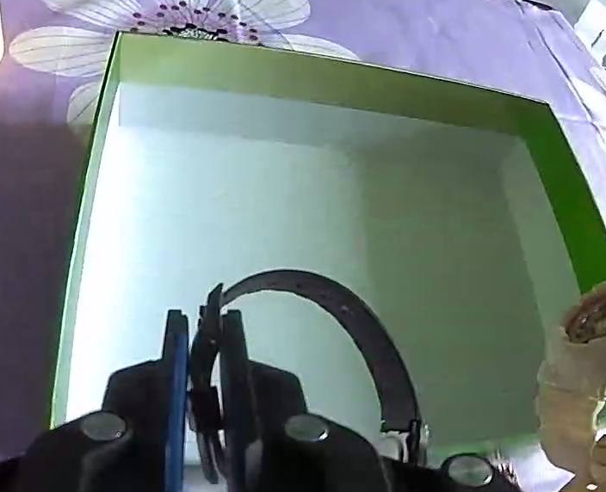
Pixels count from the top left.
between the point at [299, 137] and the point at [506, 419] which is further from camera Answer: The point at [299, 137].
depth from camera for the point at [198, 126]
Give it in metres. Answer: About 0.306 m from the camera.
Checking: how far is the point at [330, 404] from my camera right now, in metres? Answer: 0.252 m or so.
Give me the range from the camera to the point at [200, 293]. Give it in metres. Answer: Approximately 0.262 m.
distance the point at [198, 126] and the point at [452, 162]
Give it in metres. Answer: I get 0.177 m.
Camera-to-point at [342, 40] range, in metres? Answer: The point at [342, 40] sits about 0.411 m away.
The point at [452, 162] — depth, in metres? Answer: It's roughly 0.359 m from the lens.
